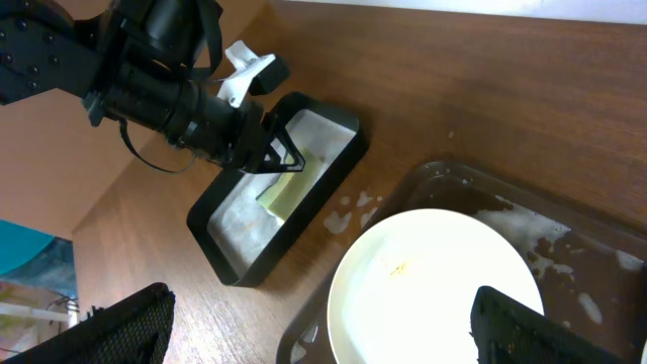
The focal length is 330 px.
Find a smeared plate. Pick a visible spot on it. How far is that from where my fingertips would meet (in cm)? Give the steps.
Where the fingertips would meet: at (319, 301), depth ≈ 9.5 cm
Smeared plate: at (417, 266), depth ≈ 32.6 cm
Ahead = object depth − fingertip depth = 32.6 − 9.5 = 23.1 cm
Right of the fingertips ≈ 9.6 cm
Down from the fingertips ≈ 5.0 cm
Straight-line distance = √(ahead² + right² + down²) = √(23.1² + 9.6² + 5.0²) = 25.5 cm
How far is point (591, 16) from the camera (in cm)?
35.6
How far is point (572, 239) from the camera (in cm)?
26.9
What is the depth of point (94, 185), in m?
0.816
